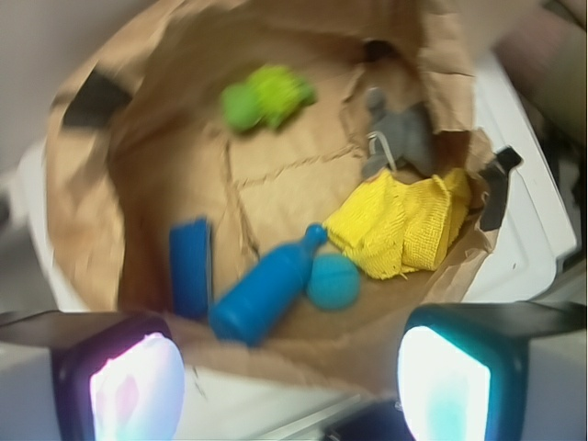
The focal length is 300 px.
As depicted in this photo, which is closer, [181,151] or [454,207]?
[454,207]

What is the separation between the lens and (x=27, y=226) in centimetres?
25.0

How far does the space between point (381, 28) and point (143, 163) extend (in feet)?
0.667

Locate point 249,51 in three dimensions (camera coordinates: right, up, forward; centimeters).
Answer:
(-2.4, 13.9, 23.9)

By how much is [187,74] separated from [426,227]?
20.5 centimetres

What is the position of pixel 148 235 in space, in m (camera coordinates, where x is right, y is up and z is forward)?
(-0.105, -0.009, 0.242)

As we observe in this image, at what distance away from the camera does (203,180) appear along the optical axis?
9.62 inches

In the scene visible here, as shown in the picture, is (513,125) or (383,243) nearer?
(383,243)

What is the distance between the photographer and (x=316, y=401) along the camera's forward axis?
0.238 m

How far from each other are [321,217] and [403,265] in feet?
0.239

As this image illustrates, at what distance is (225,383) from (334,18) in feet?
0.924

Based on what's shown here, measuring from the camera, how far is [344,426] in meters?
0.232

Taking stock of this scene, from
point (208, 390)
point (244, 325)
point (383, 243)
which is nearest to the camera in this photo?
point (244, 325)

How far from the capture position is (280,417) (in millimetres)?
236

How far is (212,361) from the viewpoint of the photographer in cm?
12.0

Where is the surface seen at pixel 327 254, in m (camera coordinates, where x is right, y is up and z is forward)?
(0.034, -0.021, 0.218)

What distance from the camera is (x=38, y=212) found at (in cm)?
24.7

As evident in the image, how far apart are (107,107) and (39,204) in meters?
0.158

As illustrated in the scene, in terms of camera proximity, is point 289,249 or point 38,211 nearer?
point 289,249

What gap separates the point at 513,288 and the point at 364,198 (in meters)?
0.162

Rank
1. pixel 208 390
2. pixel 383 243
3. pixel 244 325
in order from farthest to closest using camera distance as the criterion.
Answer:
pixel 208 390 > pixel 383 243 > pixel 244 325

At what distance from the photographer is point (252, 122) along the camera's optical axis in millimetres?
231

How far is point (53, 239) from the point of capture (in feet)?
0.480
